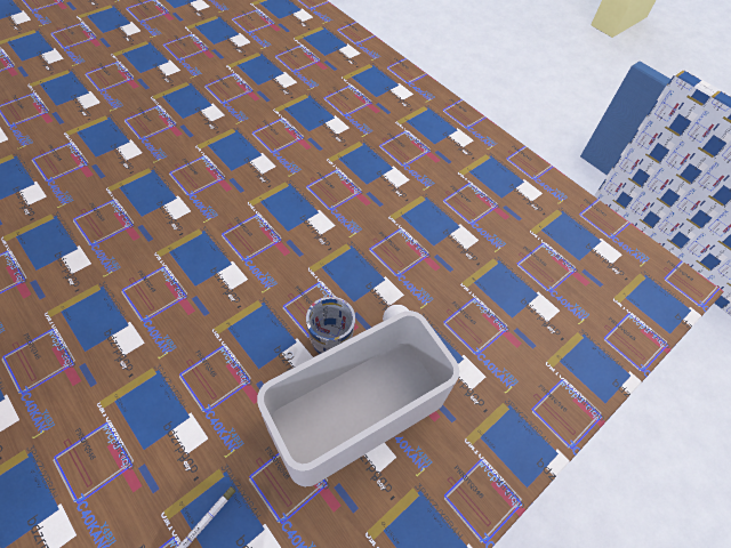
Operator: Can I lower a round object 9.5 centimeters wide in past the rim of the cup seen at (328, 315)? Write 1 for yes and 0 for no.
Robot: 0
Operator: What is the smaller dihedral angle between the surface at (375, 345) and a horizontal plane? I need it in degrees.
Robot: 90
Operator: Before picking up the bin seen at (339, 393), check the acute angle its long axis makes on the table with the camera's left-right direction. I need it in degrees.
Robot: 31
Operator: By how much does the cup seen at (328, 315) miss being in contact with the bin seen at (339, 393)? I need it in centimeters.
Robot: 1.4
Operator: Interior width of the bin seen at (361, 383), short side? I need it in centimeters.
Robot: 9.3
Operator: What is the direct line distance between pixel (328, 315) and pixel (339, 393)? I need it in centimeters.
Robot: 10.5
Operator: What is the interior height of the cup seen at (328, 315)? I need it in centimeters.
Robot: 6.3
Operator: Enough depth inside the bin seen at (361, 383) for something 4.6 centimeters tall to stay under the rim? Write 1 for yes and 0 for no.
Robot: 1
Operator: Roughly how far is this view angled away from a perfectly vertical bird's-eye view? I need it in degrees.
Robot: 33
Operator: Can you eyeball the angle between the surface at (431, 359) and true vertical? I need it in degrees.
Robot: 0
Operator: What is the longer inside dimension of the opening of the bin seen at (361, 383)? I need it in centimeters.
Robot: 20.6
